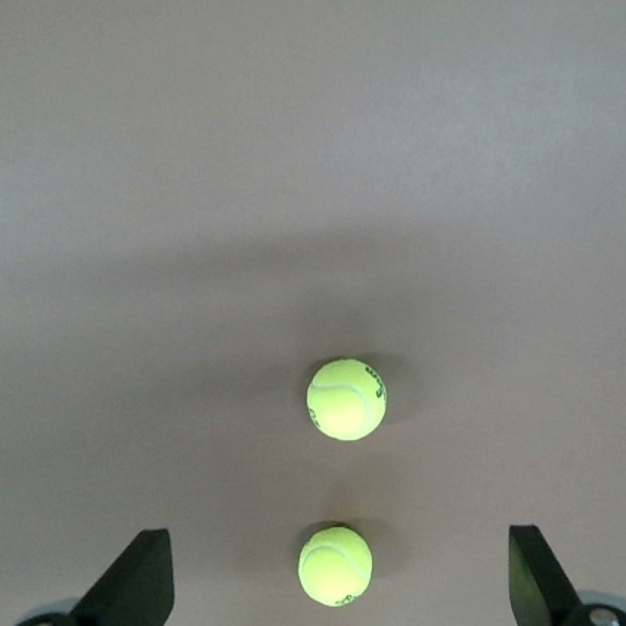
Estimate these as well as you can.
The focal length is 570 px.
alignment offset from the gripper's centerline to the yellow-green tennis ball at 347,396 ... 11 mm to the left and 29 mm down
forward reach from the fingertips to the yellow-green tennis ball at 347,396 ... 296 mm
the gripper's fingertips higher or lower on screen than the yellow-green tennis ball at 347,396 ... lower
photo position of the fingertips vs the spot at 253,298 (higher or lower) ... lower
